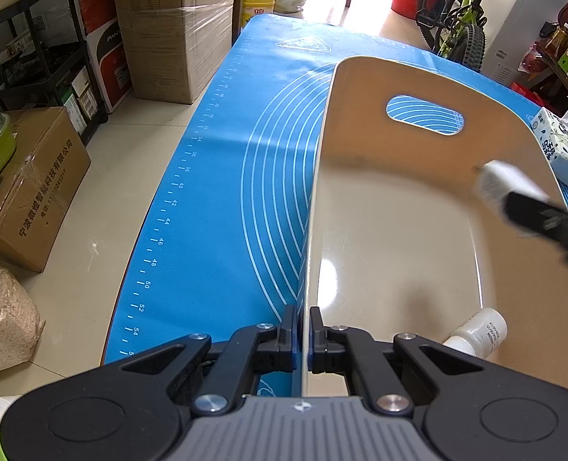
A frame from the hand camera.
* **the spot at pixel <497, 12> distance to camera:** 0.935 meters
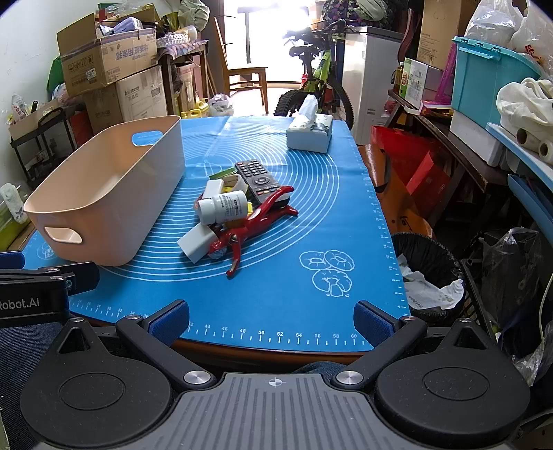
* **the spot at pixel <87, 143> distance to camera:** 0.382 meters
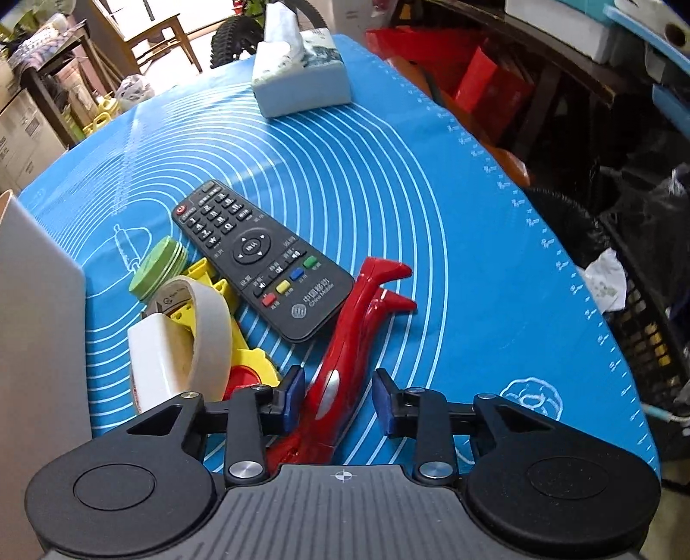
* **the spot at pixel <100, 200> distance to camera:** 0.273 meters
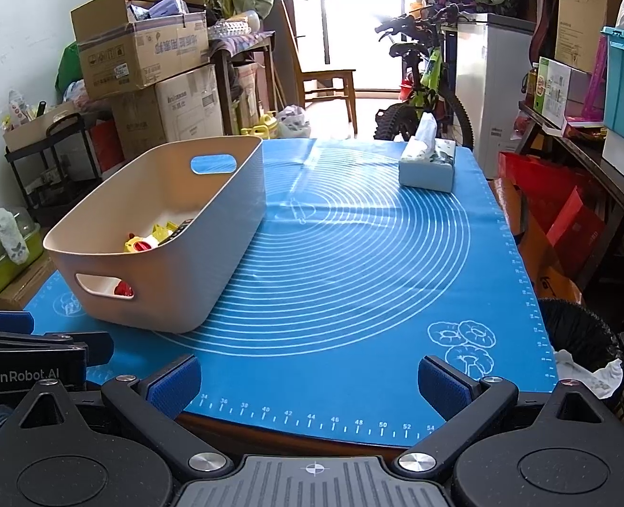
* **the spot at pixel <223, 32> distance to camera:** 1.306 meters
